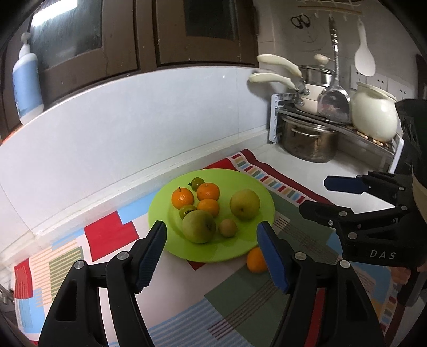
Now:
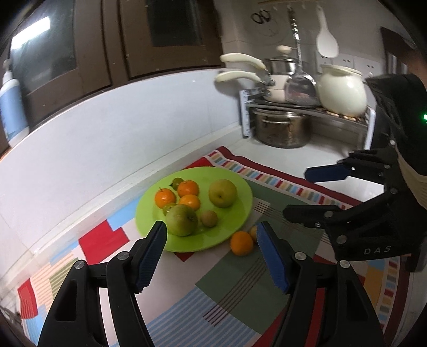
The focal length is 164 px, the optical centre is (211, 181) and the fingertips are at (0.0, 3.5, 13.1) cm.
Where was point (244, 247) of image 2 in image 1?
[260, 263]
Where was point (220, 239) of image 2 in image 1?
[237, 252]
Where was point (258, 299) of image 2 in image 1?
[265, 317]
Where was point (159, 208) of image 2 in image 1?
[175, 209]
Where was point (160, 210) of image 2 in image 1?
[176, 211]
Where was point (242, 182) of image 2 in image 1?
[265, 194]
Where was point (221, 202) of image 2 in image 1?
[244, 215]
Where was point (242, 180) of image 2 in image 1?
[266, 191]
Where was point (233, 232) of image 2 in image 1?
[252, 248]
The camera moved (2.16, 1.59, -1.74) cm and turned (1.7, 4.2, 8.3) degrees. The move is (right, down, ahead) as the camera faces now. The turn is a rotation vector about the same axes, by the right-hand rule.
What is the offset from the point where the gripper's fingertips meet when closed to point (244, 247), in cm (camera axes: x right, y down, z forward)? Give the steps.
Same point in image 1: (260, 263)
Lens distortion: too large to triangulate
Estimated depth ~ 20.1 cm
Right of the camera ~ 4.3 cm
Down from the camera ~ 8.7 cm
Offset = (right, down, depth) - fingertips = (4.3, 8.7, 20.1) - (0.0, 3.5, 13.1) = (4.3, 5.2, 7.0) cm
Would closing now pinch that exact spot? no
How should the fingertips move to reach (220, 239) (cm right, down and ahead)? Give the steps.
Same point in image 1: (237, 252)
Lens distortion: too large to triangulate
Estimated depth ~ 22.2 cm
Right of the camera ~ 1.3 cm
Down from the camera ~ 8.2 cm
Offset = (right, down, depth) - fingertips = (1.3, 8.2, 22.2) - (0.0, 3.5, 13.1) = (1.3, 4.7, 9.1) cm
Would closing now pinch that exact spot? no
